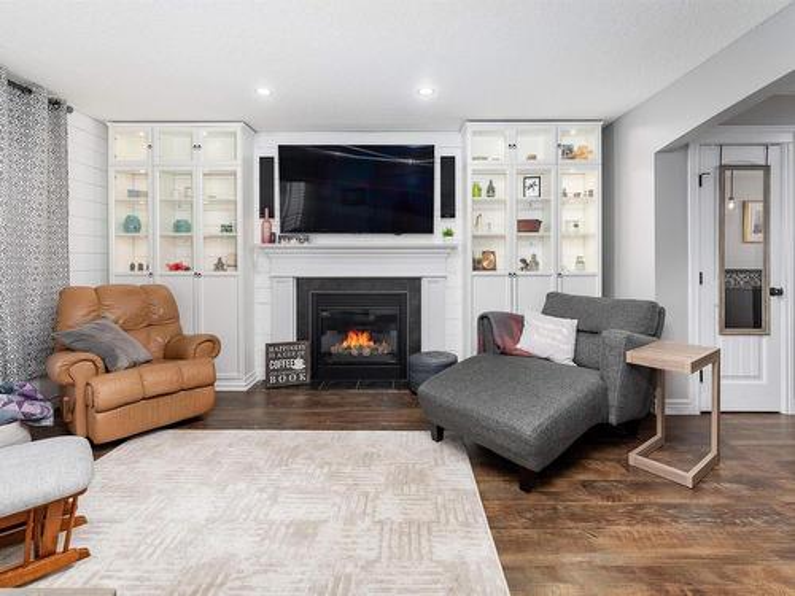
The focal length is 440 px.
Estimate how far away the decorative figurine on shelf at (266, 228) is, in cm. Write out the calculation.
Endpoints: (265, 207), (266, 244)
Real size ≈ 36.8 cm
Size in the image = sqrt((266 - 265)^2 + (244 - 207)^2) = 37 px
Depth = focal length * real size / size in the image = 440 * 36.8 / 37 = 437.6 cm
